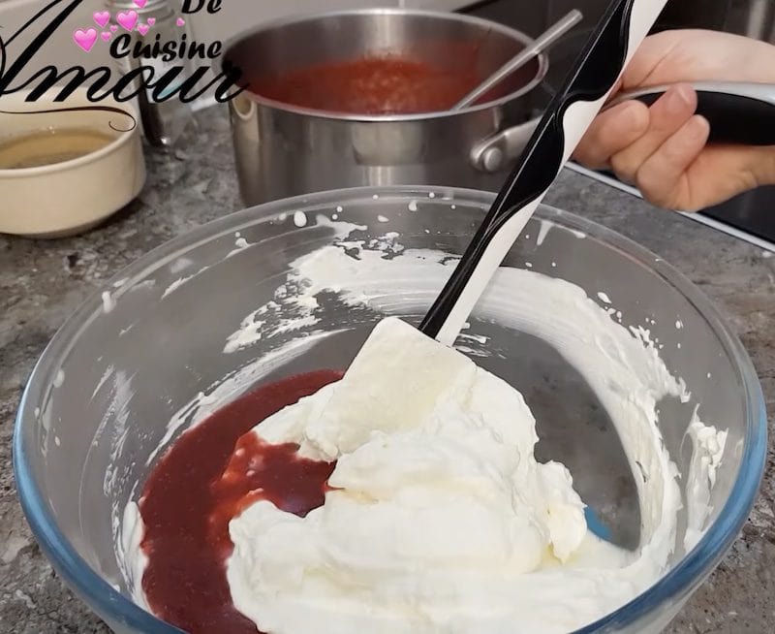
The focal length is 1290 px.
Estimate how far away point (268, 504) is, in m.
0.589
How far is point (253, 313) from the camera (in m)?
0.694
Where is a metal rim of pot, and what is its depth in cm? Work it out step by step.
Position in the image: (386, 13)
Edge pixels: (220, 62), (548, 65)
Apparent span = √((548 − 220)² + (65 − 62)²) = 328 px
Physical span ≈ 19.7 cm
Distance from the camera = focal length × physical span / apparent span = 1290 × 19.7 / 328 = 77.5 cm
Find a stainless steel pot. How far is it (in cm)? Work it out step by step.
Position in the image: (377, 140)
Edge pixels: (232, 116), (540, 81)
Apparent span = √((540 − 232)² + (116 − 81)²) = 310 px
Physical span ≈ 17.3 cm
Distance from the camera = focal length × physical span / apparent span = 1290 × 17.3 / 310 = 72.0 cm
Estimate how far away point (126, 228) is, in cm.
80.5
